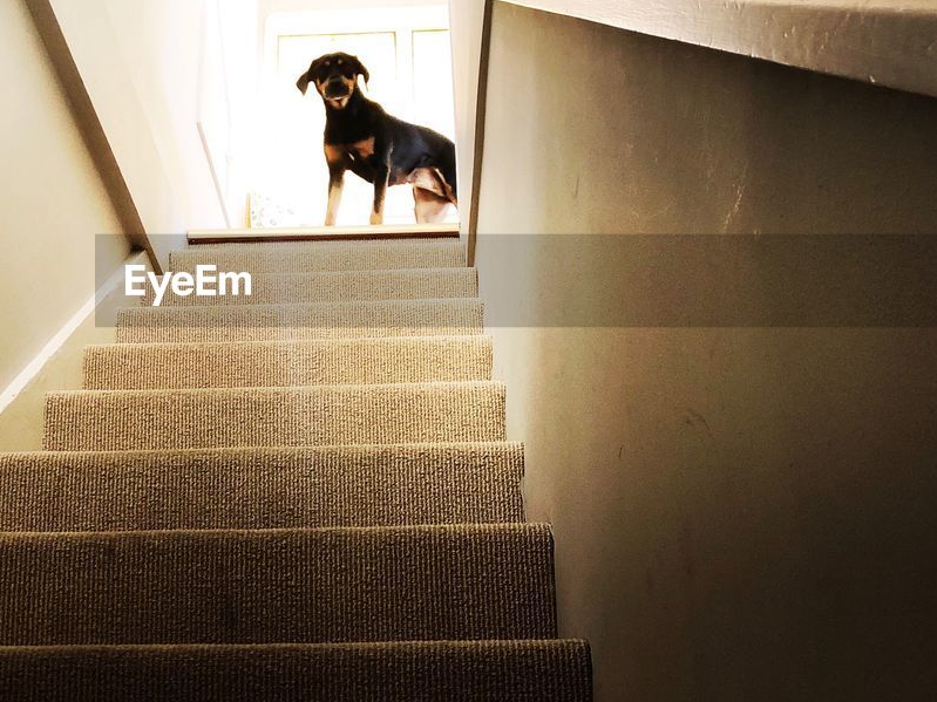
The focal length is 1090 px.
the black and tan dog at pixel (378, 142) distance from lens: 3.4 m
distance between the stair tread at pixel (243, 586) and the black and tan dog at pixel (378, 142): 2.2 m
